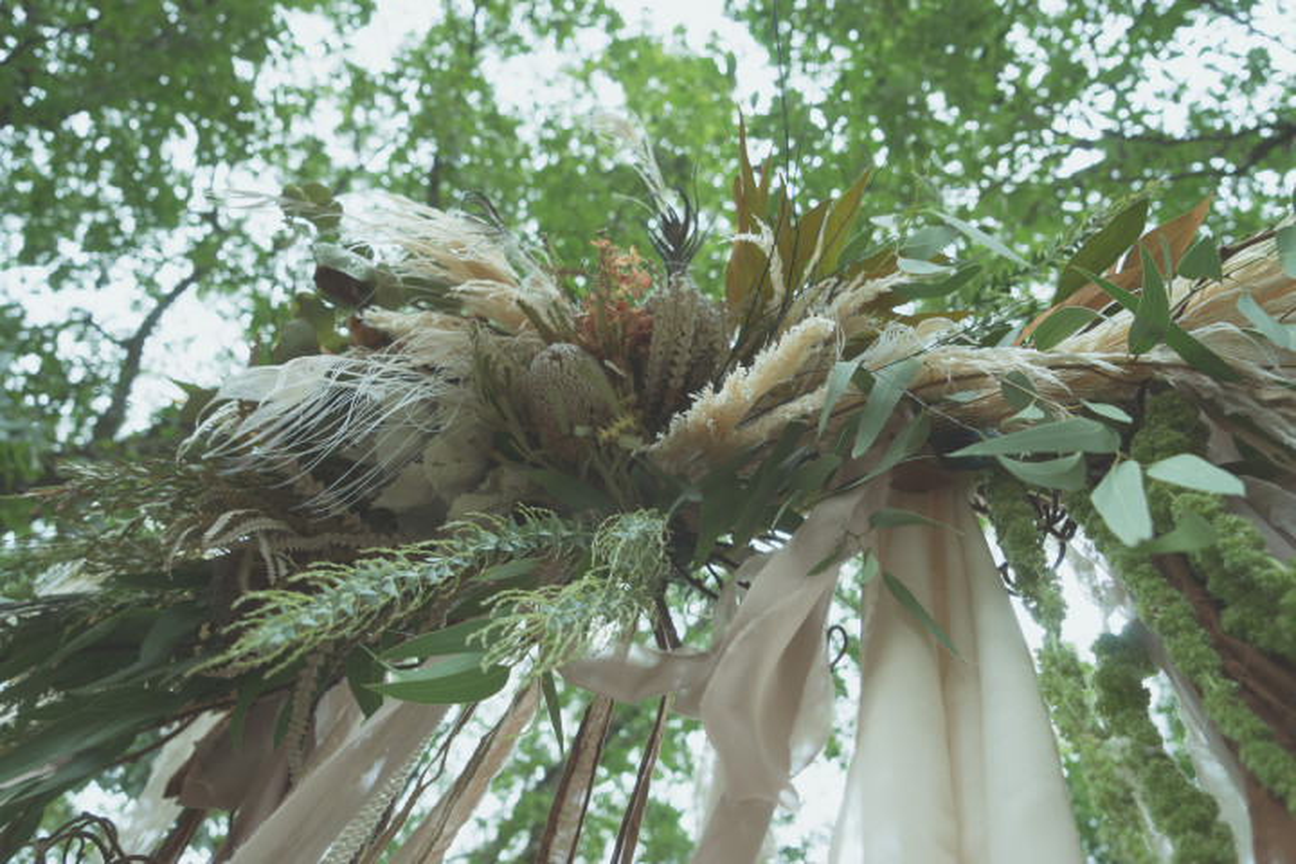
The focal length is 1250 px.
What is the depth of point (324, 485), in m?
1.040
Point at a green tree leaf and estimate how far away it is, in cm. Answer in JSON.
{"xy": [1100, 251], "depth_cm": 91.1}
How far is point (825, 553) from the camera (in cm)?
83.6
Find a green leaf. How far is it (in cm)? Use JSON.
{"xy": [1050, 440], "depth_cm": 74.0}
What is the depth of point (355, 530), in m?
1.015
